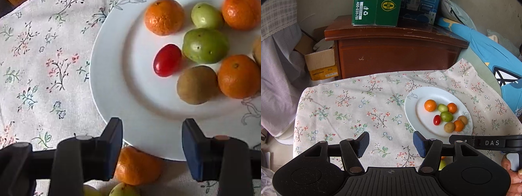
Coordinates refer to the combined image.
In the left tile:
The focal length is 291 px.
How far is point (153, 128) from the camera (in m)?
0.20
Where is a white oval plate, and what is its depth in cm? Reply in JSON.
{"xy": [138, 107], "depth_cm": 22.2}
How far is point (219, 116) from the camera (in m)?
0.19
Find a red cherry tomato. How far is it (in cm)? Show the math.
Location: (167, 60)
Endpoints: (153, 69), (181, 53)
Size in pixels = sqrt((181 - 153)**2 + (69 - 53)**2) = 32 px
Physical size ~ 2.5 cm
Depth = focal length * physical size / size in pixels = 291 * 2.5 / 32 = 22.7 cm
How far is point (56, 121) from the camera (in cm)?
27.0
